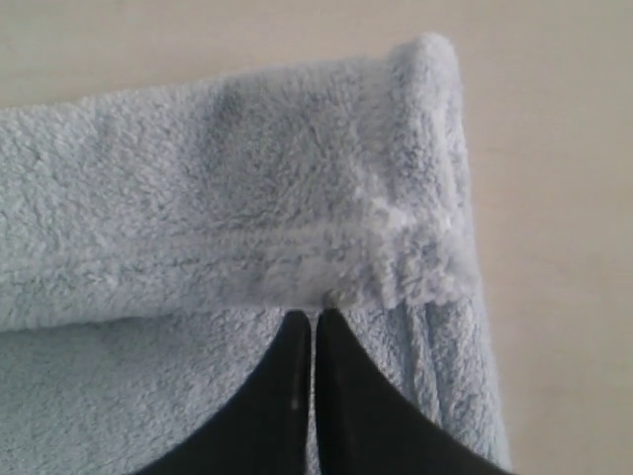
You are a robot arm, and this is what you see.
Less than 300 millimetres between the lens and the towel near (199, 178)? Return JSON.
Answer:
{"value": true}
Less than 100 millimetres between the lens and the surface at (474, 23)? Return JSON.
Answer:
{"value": false}
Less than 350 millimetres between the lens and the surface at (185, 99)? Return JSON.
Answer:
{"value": true}
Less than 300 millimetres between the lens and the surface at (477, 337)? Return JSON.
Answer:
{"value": true}
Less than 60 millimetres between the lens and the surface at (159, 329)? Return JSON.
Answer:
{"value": false}
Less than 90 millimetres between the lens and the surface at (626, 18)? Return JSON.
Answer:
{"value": false}
